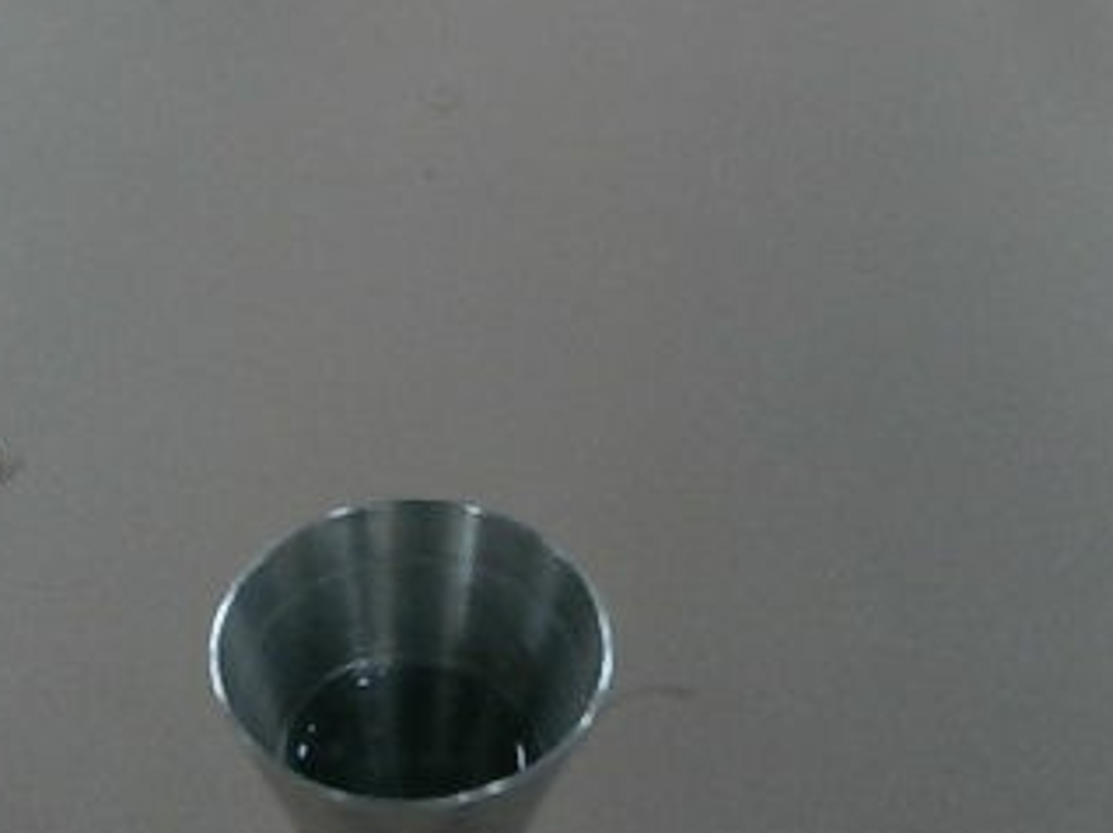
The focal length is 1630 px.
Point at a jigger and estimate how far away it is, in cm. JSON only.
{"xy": [414, 656], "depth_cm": 21.8}
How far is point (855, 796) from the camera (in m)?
0.314
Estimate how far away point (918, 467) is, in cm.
38.9
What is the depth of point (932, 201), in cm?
48.0
